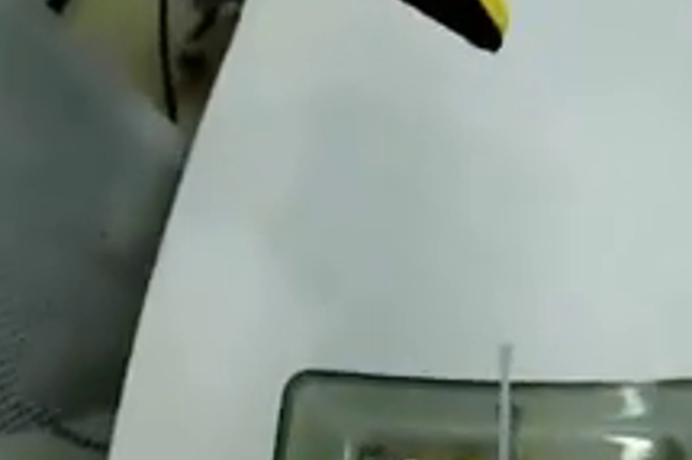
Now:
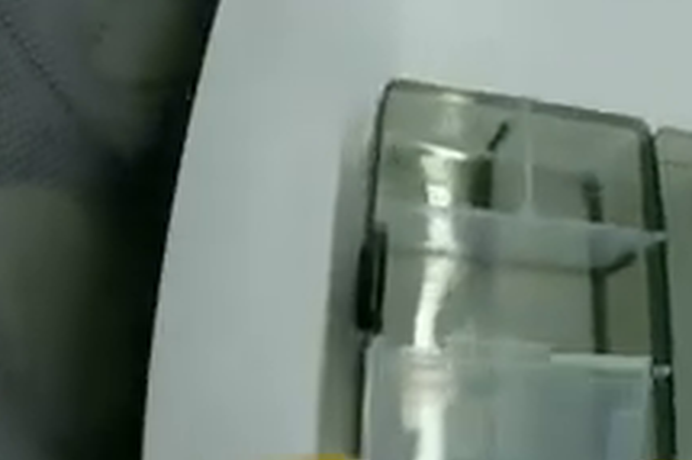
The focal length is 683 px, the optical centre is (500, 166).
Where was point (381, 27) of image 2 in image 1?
[355, 261]
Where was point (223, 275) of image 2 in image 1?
out of view
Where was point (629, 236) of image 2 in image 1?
out of view
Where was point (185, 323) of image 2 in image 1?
out of view
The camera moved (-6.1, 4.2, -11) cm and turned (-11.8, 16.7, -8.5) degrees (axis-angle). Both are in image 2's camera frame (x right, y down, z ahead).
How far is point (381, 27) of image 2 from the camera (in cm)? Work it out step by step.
Match in image 1: (355, 261)
Lens distortion: small
With the camera's turn undone = (355, 261) rotated by (11.8, -16.7, 8.5) degrees = (124, 81)
Disparity in x = 124 − 381 = -257 px
Pixels from centre = 124 − 500 = -376 px
Depth = (focal length × move right − pixels from centre × move ahead) ÷ disparity = (683 × (-6.1) − (-376) × (-11)) ÷ (-257) = (-4166.3 − 4136) ÷ (-257) = -8302.3 ÷ (-257) = 32.3 cm
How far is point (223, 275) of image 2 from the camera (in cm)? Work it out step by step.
Match in image 1: out of view, so can't triangulate
Estimated depth ≈ 25.4 cm
